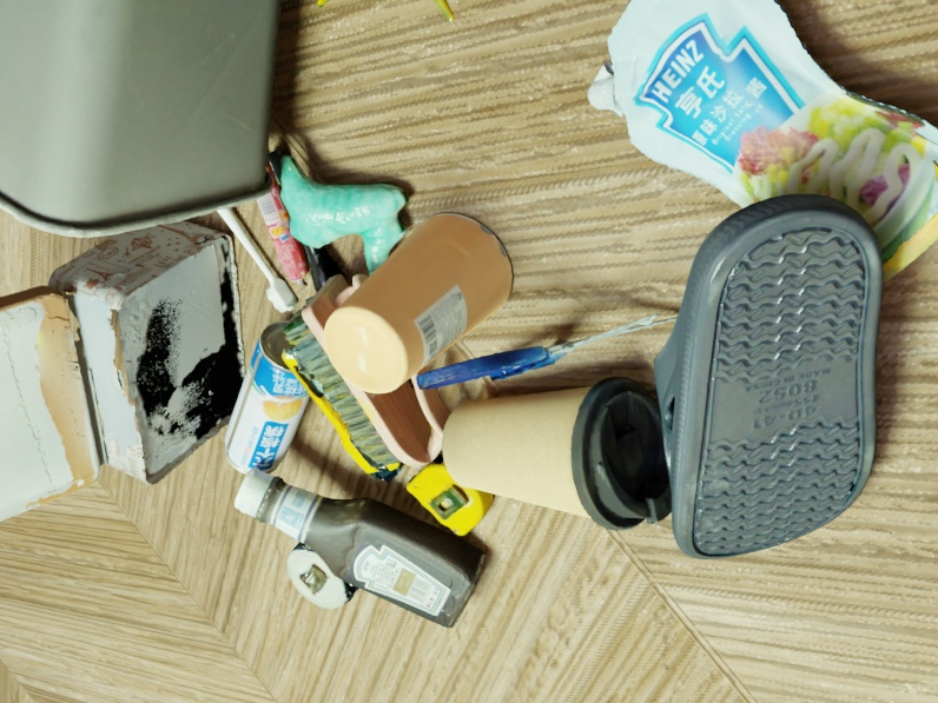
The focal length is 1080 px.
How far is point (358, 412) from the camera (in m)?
0.72
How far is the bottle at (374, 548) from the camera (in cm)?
84.4
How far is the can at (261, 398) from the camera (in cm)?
85.5
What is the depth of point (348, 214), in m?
0.72
